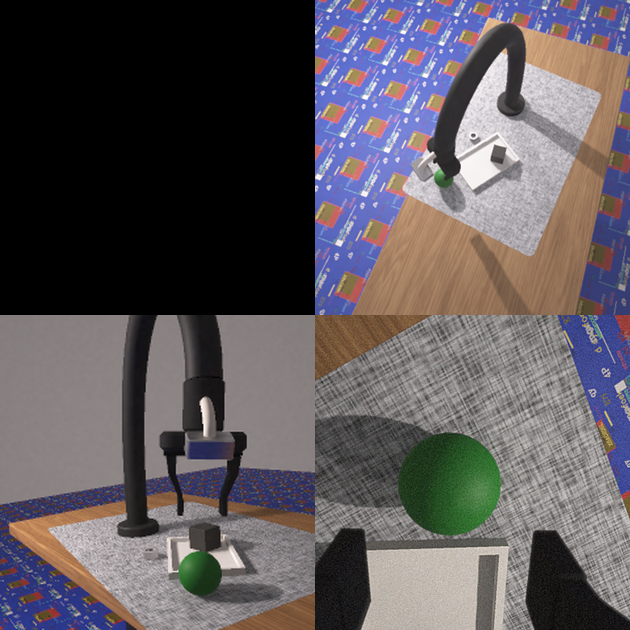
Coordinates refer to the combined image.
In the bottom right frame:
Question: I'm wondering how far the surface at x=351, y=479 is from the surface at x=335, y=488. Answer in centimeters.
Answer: Roughly 1.2 cm in a straight line.

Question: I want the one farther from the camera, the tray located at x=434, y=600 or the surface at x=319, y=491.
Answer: Probably the tray located at x=434, y=600.

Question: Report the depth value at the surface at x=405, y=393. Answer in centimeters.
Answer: Roughly 17.5 cm from the viewpoint.

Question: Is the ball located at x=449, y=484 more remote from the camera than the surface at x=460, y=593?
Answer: no

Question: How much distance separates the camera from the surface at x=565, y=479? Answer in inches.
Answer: I'd say 8.2 in.

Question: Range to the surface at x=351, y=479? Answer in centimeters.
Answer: The camera is 18.5 cm from the surface at x=351, y=479.

